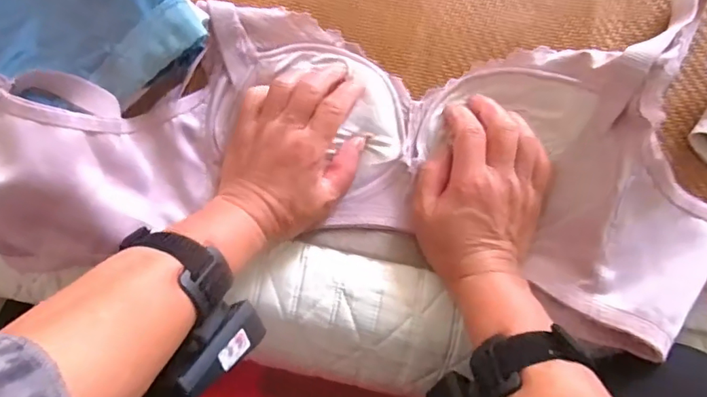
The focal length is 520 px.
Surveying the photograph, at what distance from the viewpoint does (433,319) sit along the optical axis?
388 mm

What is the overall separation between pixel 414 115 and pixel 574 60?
116mm

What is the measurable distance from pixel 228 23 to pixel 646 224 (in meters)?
0.321

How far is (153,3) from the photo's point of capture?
0.335 meters

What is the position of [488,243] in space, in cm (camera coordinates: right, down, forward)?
(9.1, 3.0, 36.1)

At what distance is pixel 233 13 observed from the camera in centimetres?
36.7

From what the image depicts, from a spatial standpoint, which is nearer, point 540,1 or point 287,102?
point 287,102

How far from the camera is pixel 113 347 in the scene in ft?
0.773

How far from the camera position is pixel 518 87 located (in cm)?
38.8

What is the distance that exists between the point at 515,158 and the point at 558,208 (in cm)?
5.2

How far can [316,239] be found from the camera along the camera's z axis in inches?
15.61

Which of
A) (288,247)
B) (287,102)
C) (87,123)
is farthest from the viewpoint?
(288,247)

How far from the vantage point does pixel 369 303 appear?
0.384 metres

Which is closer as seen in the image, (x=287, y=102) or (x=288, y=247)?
(x=287, y=102)

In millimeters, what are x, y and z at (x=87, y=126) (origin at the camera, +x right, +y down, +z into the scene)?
(-170, -46, 320)

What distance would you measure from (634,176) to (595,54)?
0.284 feet

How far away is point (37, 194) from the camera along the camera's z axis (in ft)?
1.012

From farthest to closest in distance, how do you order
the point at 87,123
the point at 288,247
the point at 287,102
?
the point at 288,247 > the point at 287,102 > the point at 87,123

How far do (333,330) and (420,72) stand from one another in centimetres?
20.4

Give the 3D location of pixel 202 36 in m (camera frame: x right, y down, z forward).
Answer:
(-0.104, -0.111, 0.345)

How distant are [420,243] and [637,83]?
17.3cm

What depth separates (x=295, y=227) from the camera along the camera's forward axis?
0.369 metres
